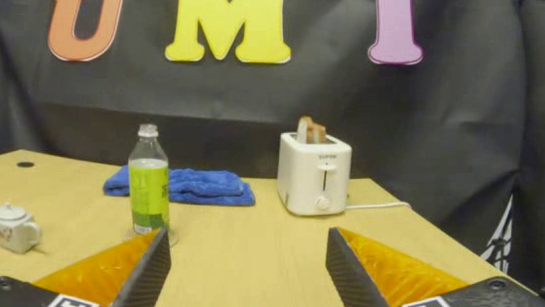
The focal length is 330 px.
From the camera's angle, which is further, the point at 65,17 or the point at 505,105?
the point at 65,17

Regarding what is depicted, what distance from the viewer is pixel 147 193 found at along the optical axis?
17.13 inches

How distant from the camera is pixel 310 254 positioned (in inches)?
18.61

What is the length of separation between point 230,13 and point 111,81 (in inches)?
16.62

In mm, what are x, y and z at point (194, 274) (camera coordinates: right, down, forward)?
(-102, 193, 400)

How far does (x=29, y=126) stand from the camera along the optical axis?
0.90m

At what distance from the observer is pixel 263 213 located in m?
0.64

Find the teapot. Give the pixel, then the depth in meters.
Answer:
(14, 228), 0.318 meters

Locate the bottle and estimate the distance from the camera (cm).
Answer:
[148, 179], 43.1 cm

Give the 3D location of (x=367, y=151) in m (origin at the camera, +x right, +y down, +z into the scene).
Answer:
(0.246, 0.001, 0.800)

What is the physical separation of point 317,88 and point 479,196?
1.887 ft

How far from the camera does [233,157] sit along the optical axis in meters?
0.84

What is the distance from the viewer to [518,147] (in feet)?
2.31

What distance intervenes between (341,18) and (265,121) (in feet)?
1.19

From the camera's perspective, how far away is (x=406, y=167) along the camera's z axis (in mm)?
774

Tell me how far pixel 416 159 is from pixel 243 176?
457 millimetres

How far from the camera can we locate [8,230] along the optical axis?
31.4 centimetres

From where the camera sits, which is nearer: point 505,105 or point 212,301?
point 212,301

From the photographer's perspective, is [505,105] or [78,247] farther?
[505,105]
